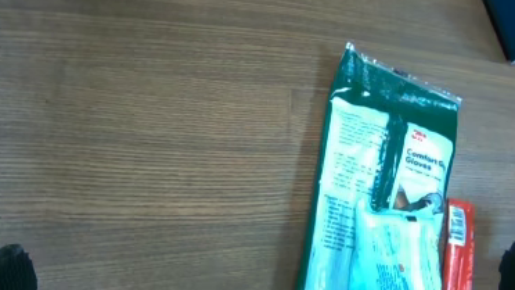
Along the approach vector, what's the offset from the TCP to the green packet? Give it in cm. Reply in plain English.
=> In the pointing direction, the distance still to close between the jaws and the green packet is 26.2 cm.
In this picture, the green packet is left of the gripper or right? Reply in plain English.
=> In the photo, the green packet is found to the right of the gripper.
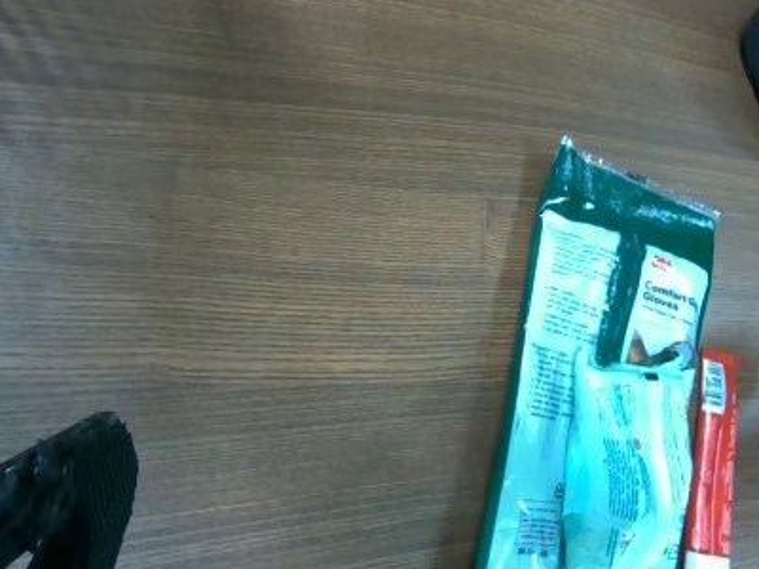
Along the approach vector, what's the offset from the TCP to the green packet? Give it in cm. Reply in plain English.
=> In the pointing direction, the distance still to close between the jaws and the green packet is 26.2 cm.
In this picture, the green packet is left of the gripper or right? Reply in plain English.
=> In the photo, the green packet is found to the right of the gripper.
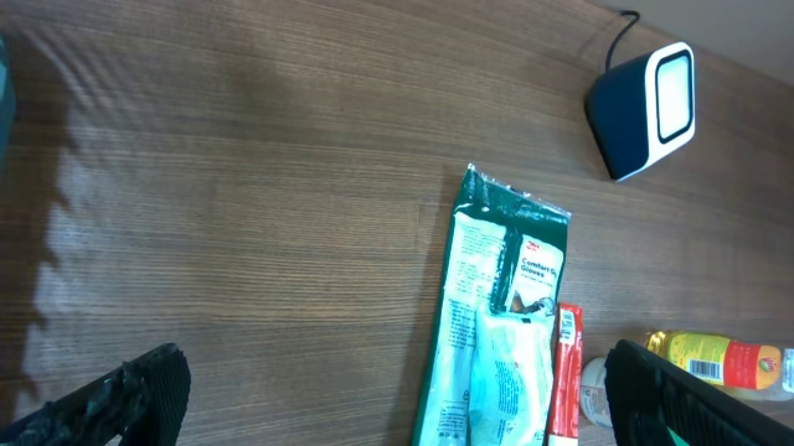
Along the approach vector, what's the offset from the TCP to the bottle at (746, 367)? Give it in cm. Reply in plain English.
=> In the pointing direction, the distance still to close between the jaws and the bottle at (746, 367) is 19.8 cm.
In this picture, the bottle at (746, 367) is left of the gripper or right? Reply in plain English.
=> In the photo, the bottle at (746, 367) is found to the right of the gripper.
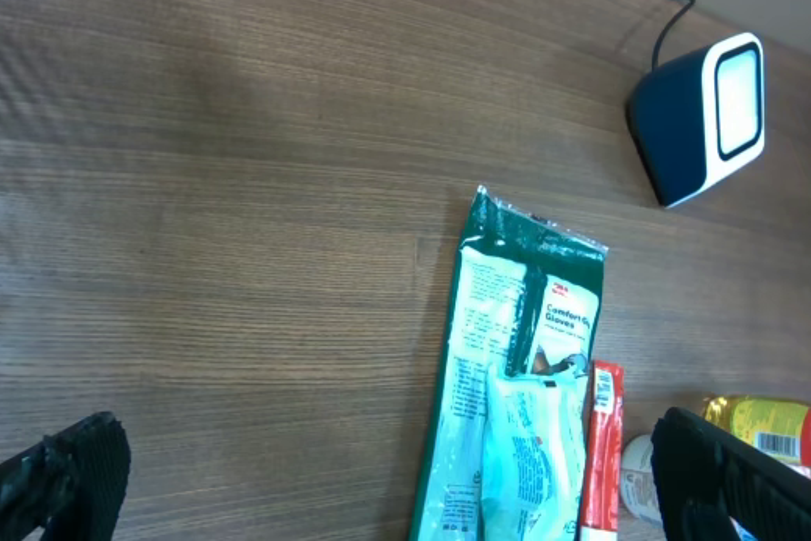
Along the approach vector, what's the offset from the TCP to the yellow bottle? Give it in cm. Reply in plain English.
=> In the pointing direction, the distance still to close between the jaws and the yellow bottle is 20.8 cm.
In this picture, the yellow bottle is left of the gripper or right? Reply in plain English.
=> In the photo, the yellow bottle is found to the right of the gripper.
